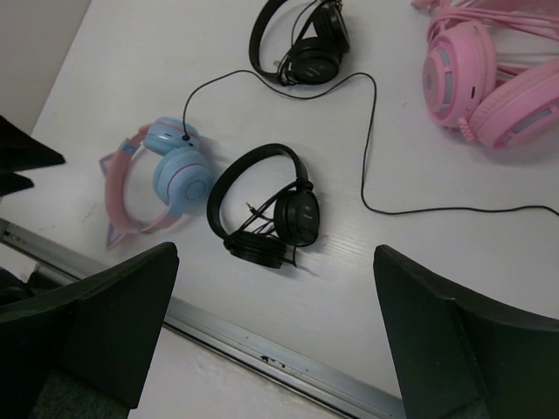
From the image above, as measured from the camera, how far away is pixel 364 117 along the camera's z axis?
0.46m

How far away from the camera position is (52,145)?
2.272 ft

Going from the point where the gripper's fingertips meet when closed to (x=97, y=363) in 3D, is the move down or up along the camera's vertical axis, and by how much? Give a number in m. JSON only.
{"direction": "down", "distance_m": 0.022}

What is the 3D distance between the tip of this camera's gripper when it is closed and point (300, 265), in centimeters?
30.0

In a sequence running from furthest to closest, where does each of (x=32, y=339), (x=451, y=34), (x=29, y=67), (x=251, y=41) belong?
(x=29, y=67)
(x=251, y=41)
(x=451, y=34)
(x=32, y=339)

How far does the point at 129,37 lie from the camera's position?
27.08 inches

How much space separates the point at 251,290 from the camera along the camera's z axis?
45.8cm

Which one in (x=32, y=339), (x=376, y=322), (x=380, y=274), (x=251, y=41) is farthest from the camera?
(x=251, y=41)

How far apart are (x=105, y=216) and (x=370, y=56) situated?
0.50 m

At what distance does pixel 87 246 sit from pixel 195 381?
1.011 ft

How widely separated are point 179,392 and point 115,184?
0.34m

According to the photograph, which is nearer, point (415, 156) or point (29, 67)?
point (415, 156)

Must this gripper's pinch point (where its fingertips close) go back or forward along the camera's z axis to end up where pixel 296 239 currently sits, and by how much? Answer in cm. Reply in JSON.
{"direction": "forward", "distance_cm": 25.9}

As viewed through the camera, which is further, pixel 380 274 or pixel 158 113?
pixel 158 113

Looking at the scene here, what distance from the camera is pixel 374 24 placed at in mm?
491

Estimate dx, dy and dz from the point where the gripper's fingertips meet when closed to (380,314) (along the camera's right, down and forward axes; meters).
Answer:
(0.113, 0.105, 0.245)

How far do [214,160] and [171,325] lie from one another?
25.2 centimetres

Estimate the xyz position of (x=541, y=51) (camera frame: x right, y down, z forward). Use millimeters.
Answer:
(297, -182, 396)

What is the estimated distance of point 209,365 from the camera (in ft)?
1.47

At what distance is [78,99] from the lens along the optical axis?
0.70 m

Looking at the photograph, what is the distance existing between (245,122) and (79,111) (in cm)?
39.4

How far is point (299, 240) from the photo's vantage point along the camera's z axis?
40.9cm

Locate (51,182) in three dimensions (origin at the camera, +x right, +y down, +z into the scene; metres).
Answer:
(-0.463, -0.049, 0.666)

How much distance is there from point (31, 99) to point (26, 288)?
445 mm

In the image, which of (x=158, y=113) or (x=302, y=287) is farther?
(x=158, y=113)

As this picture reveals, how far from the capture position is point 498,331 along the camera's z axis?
62 millimetres

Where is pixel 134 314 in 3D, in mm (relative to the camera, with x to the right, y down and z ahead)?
(-49, 35, 109)
